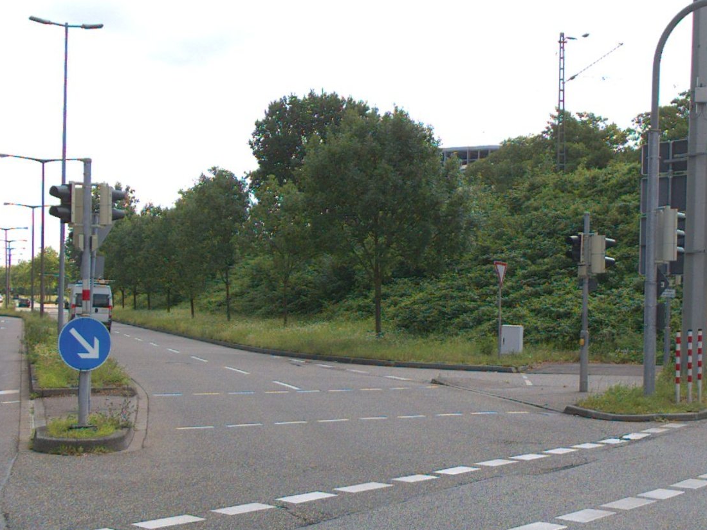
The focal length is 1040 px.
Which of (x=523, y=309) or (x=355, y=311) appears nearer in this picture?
(x=523, y=309)

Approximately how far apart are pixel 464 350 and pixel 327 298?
969 inches

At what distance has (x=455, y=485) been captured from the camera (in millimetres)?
9162

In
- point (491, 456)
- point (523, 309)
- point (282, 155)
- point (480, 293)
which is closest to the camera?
point (491, 456)

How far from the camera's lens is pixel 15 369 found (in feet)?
79.7

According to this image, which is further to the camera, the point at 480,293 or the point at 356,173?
the point at 480,293

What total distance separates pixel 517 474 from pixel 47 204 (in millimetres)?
61636

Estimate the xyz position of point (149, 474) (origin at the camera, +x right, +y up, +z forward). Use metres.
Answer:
(-1.92, -1.88, 9.80)

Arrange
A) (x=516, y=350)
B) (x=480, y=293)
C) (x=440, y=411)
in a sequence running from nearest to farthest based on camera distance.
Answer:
(x=440, y=411)
(x=516, y=350)
(x=480, y=293)

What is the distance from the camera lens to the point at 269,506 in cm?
823

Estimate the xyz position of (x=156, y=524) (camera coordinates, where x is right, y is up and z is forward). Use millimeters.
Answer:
(-1448, -1814, 7606)

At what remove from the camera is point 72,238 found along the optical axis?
3556cm

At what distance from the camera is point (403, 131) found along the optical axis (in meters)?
37.9

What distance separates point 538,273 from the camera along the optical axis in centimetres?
3987

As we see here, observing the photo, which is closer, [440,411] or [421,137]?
[440,411]

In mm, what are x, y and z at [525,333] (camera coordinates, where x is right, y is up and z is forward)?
(5778, -2194, 34728)

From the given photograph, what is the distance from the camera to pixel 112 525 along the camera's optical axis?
7.53 m

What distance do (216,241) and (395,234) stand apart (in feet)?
115

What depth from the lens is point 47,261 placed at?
67.2 m

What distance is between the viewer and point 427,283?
47.8 metres

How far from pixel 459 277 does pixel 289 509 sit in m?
36.3

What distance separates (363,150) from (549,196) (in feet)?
39.7

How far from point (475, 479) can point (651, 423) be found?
5.98m
